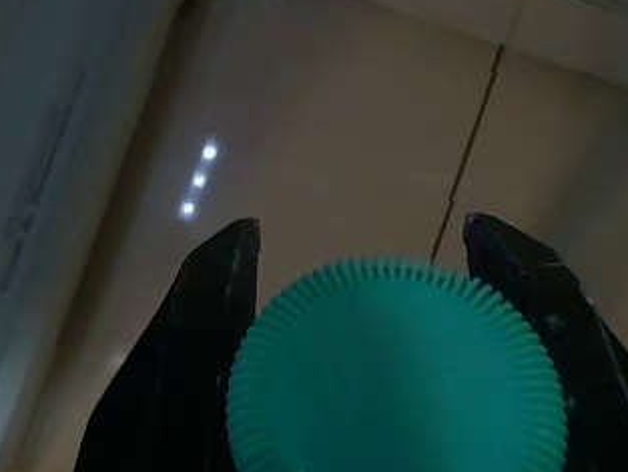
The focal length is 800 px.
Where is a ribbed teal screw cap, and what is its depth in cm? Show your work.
Position in the image: (400, 420)
Edge pixels: (229, 438), (564, 438)
Size in the image = 564 - 229 = 335 px
True size ≈ 2.8 cm
Depth = focal length · true size / size in the image = 800 · 2.8 / 335 = 6.7 cm
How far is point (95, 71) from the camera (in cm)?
49.4
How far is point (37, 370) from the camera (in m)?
0.59
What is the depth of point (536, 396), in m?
0.07
